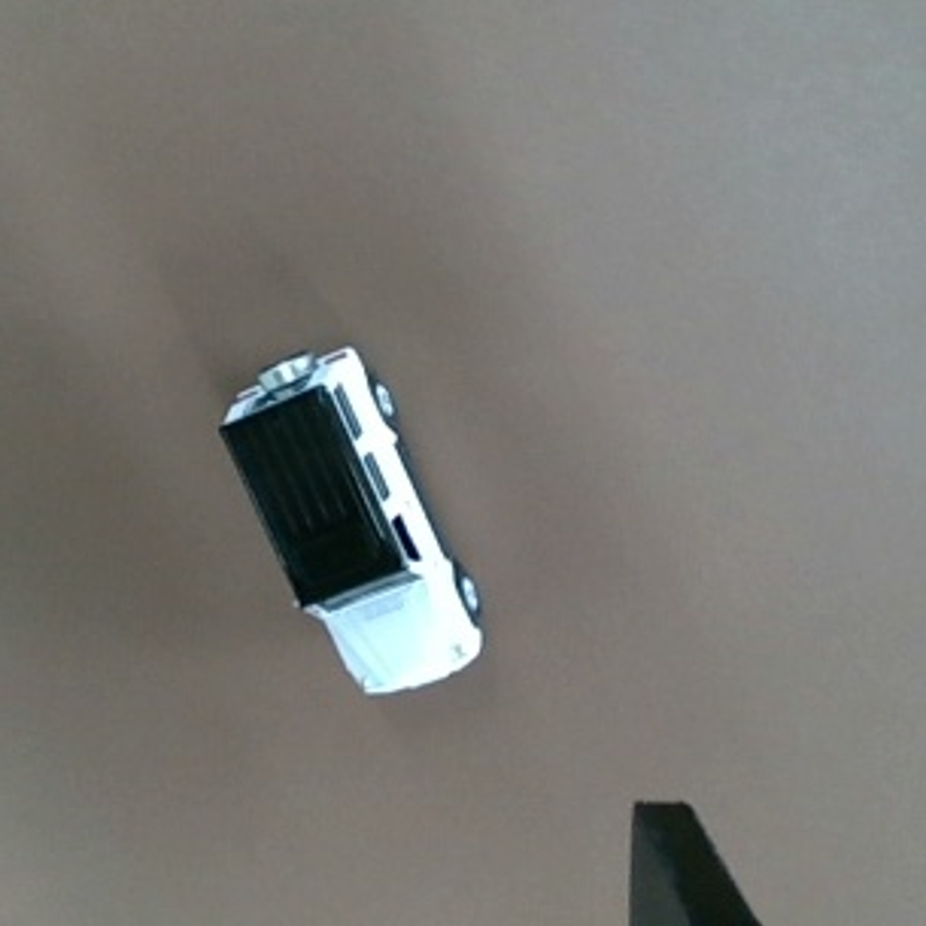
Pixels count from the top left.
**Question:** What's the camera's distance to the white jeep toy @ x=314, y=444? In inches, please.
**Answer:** 15.8 inches

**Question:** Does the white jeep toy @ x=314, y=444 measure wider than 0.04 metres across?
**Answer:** yes

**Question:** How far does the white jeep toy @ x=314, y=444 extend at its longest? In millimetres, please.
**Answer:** 128 millimetres

